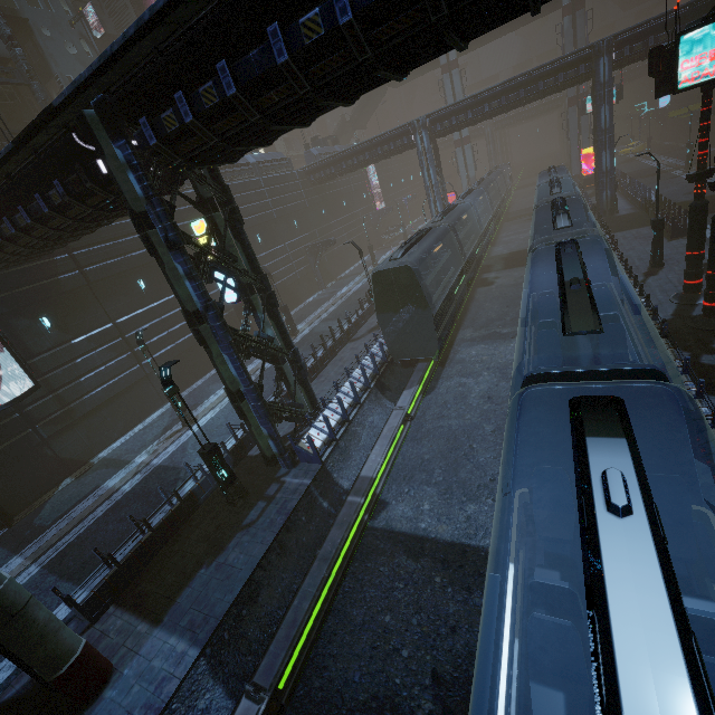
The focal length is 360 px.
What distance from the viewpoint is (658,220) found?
1766 cm

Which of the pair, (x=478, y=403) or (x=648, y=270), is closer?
(x=478, y=403)

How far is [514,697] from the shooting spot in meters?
4.21

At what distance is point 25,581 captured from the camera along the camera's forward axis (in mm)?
12477

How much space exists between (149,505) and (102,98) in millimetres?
13443

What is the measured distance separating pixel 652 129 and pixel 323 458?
285 ft

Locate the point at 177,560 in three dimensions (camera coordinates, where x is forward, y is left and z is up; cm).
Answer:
(1116, 563, -633)

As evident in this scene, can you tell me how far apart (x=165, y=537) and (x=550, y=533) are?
1206 cm

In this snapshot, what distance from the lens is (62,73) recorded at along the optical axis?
30.4 metres

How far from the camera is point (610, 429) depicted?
13.0ft

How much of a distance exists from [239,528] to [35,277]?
16.8 metres

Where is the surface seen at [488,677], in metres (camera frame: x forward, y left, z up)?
(2.99, -1.10, -2.67)

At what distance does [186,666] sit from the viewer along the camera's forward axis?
8.23 m

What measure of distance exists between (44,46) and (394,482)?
44.0m

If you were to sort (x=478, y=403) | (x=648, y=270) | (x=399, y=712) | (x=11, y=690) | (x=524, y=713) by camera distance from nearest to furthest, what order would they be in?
1. (x=524, y=713)
2. (x=399, y=712)
3. (x=11, y=690)
4. (x=478, y=403)
5. (x=648, y=270)

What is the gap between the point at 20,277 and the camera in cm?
1736

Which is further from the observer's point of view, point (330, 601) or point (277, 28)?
point (330, 601)

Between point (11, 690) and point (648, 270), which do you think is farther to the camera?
point (648, 270)

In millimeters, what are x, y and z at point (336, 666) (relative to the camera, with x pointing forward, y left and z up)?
(8258, 477, -7135)

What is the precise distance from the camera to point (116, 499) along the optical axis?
1522cm

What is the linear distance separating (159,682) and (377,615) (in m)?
5.14

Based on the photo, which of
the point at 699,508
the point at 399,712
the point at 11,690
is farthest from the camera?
the point at 11,690

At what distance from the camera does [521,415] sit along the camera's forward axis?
599 centimetres
